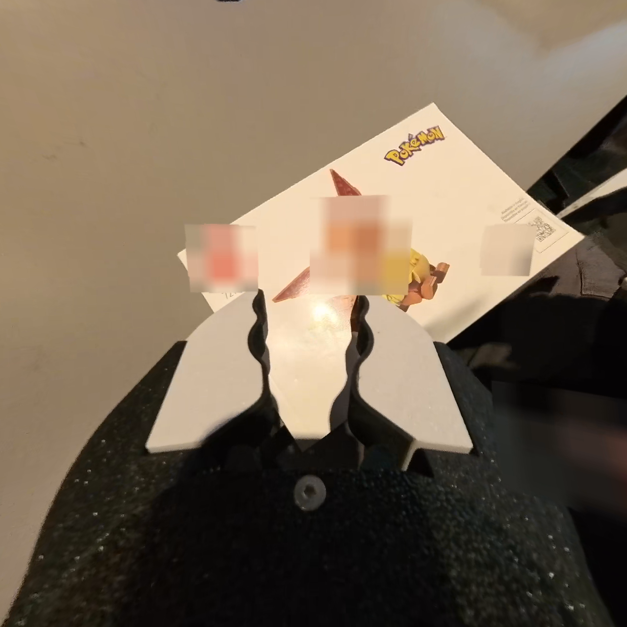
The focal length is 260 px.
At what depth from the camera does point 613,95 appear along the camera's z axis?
0.190m

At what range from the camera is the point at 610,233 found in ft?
0.586

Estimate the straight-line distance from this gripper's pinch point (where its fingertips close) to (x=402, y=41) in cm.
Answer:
21.7

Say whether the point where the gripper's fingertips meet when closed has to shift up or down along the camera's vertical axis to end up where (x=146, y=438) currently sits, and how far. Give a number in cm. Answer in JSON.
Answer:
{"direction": "down", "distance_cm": 4.0}

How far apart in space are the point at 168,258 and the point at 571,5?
369 mm

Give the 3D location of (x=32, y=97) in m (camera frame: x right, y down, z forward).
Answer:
(-0.196, -0.150, 0.183)

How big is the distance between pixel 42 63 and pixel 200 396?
0.289 m

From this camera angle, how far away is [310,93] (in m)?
0.188

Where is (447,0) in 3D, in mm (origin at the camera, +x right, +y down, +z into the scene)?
(108, -253, 212)

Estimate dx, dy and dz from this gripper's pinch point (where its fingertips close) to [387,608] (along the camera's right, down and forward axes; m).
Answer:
(0.011, 0.052, -0.106)

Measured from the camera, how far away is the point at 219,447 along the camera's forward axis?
6.3cm

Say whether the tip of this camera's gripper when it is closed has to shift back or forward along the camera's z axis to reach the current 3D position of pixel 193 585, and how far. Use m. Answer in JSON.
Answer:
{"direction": "back", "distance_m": 0.104}

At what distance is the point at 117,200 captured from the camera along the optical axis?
16.5 centimetres

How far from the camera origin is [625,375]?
167 mm

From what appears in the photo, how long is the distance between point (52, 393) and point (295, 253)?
0.148m

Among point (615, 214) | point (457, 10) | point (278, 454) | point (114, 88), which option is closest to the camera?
point (278, 454)

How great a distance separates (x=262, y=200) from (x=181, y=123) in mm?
83

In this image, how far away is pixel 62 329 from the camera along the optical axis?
0.477ft

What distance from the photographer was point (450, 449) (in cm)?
6.0

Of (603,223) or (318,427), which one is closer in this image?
(318,427)

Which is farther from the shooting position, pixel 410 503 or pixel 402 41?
pixel 402 41

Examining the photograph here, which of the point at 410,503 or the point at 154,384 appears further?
the point at 154,384

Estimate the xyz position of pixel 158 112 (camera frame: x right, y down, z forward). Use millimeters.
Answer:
(-107, -139, 182)

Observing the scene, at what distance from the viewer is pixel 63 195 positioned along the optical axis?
165 mm

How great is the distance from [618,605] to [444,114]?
29.9cm

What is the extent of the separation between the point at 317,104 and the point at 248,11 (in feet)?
0.348

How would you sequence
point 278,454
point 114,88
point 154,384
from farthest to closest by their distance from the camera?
point 114,88, point 278,454, point 154,384
